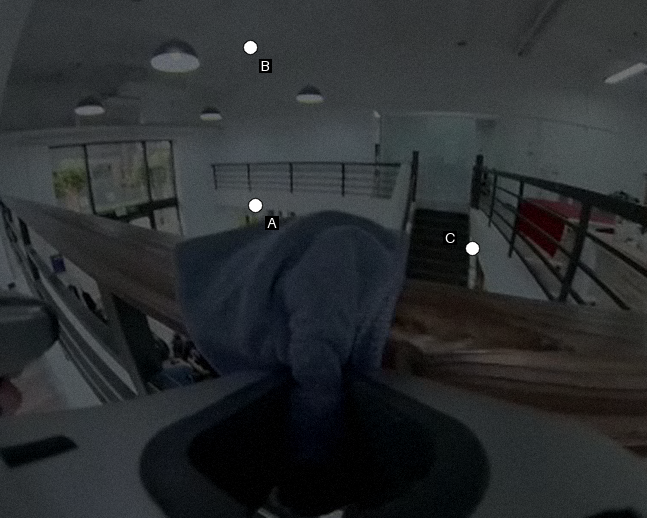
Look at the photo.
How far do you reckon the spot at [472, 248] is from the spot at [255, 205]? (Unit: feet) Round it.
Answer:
roughly 20 feet
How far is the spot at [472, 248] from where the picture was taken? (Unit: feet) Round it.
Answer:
Looks like 16 feet.
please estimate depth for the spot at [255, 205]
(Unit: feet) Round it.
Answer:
25 feet, roughly.
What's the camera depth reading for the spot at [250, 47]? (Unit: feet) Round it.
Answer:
I'd say 14 feet.
